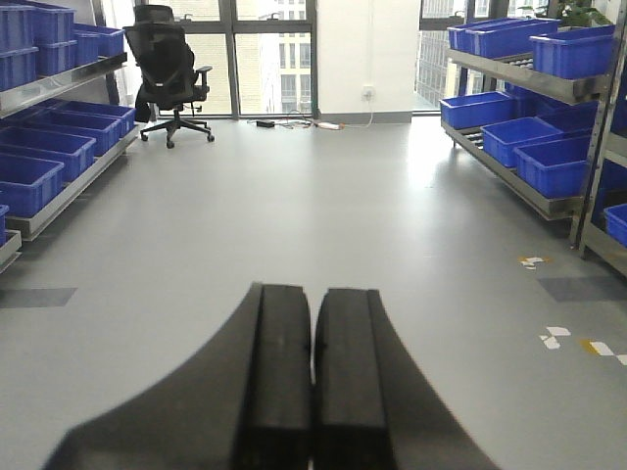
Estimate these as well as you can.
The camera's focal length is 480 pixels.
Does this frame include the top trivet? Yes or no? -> no
